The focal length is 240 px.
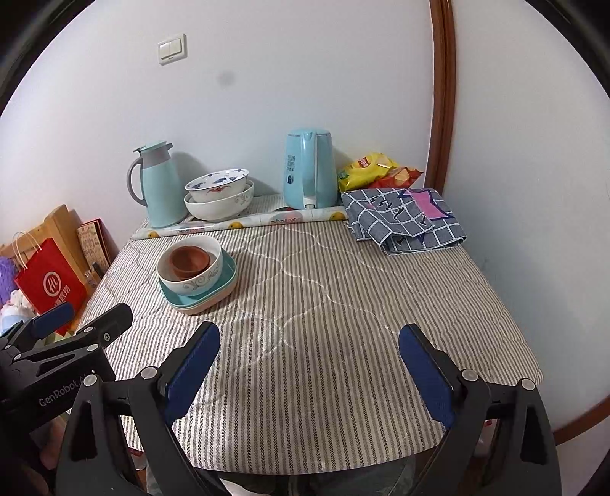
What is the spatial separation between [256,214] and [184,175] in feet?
1.015

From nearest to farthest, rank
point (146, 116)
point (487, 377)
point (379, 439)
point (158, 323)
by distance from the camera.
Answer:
1. point (379, 439)
2. point (487, 377)
3. point (158, 323)
4. point (146, 116)

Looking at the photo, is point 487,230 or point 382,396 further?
point 487,230

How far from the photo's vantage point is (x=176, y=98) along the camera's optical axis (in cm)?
48.5

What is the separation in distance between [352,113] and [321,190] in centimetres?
27.8

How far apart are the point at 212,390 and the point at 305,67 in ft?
2.469

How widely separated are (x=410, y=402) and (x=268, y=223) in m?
0.470

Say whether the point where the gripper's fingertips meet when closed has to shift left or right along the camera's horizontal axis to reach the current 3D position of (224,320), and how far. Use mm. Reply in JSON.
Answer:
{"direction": "left", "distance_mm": 139}

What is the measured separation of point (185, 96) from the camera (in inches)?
19.21

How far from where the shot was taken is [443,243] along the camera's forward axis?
0.468m

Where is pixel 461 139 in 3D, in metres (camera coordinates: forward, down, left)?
(0.535, -0.368, -0.459)

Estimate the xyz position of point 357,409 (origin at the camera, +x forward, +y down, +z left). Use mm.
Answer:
(241, 183, -58)

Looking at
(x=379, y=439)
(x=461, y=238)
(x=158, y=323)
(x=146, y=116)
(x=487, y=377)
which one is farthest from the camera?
(x=146, y=116)

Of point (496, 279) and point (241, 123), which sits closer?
point (496, 279)

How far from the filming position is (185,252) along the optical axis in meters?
0.383

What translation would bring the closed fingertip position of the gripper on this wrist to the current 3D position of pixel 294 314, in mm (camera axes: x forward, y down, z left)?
(230, 48, 25)

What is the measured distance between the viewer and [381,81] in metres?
0.522

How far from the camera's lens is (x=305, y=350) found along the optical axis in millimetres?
310

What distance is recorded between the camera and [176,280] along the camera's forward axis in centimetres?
34.6

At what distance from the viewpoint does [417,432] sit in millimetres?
206

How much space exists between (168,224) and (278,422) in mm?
589

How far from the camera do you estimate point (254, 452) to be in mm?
198

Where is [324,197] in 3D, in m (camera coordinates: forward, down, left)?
(0.577, -0.158, -0.037)

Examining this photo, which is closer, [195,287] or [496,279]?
[195,287]

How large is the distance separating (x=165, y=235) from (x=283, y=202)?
0.346 m

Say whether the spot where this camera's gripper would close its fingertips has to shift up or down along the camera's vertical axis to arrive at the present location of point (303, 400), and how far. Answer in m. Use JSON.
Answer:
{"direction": "down", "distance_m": 0.137}

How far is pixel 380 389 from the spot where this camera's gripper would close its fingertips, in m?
0.204
